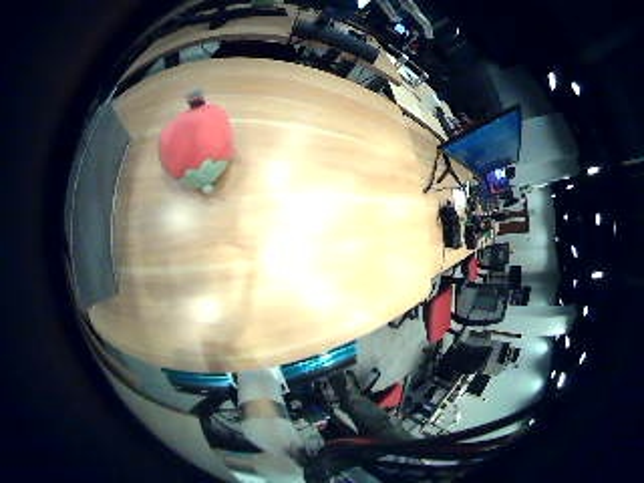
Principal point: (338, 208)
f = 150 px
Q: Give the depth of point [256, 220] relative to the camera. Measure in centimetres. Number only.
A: 23.4
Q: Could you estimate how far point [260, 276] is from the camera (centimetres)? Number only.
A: 22.5
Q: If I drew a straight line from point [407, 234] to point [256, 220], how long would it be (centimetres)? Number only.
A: 37.3
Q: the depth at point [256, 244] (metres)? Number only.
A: 0.229
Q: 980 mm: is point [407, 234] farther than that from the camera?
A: No.
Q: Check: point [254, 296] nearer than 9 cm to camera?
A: No.
